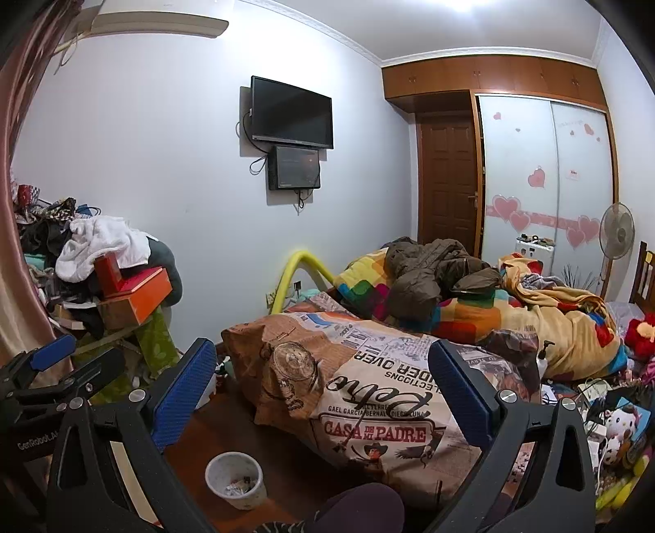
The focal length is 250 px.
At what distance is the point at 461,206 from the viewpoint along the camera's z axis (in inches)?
105.22

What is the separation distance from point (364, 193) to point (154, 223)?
182.8 cm

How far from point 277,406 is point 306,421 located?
10.8 cm

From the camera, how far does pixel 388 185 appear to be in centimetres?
258.9

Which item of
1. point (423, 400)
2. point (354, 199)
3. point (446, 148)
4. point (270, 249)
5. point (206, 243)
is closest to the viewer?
point (423, 400)

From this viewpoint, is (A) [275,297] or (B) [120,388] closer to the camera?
(B) [120,388]

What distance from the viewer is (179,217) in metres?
1.156

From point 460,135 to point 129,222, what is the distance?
3.340 metres

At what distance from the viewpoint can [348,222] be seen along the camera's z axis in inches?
85.73

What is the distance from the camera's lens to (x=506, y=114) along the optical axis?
152.6 cm

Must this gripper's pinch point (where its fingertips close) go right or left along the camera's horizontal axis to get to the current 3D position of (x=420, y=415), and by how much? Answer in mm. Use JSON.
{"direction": "right", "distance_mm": 230}

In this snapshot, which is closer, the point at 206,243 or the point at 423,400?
the point at 423,400

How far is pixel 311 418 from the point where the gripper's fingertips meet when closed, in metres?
0.566

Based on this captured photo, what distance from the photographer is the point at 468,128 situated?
2.302 m

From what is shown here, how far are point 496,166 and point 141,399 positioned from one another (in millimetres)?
2641

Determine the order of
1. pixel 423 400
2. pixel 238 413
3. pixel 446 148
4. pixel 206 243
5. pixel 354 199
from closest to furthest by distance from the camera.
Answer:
1. pixel 423 400
2. pixel 238 413
3. pixel 206 243
4. pixel 354 199
5. pixel 446 148

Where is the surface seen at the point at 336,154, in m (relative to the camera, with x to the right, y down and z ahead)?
(0.141, -0.957, 1.917)

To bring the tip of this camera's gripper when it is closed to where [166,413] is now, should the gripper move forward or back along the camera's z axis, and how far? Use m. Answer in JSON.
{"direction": "back", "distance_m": 0.057}

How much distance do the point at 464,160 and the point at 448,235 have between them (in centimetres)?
99.2

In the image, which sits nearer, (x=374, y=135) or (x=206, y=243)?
(x=206, y=243)

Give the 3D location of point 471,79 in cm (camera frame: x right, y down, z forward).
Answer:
(152.0, -191.1, 160.9)

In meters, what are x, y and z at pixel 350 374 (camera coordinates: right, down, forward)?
(0.085, 0.277, 0.642)

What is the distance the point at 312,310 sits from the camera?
1.063m

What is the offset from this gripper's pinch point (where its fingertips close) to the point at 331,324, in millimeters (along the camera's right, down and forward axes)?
(42, 150, 746)

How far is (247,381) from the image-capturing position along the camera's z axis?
2.586 feet

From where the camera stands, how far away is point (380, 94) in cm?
222.2

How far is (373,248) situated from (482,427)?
8.415ft
